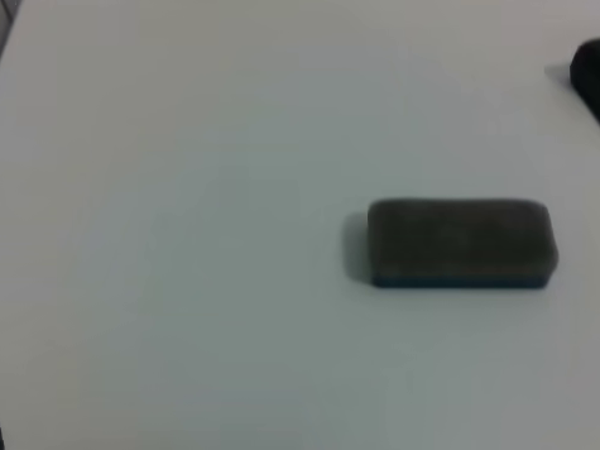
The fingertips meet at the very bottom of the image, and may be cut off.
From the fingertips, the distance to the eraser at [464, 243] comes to 35.7 cm.
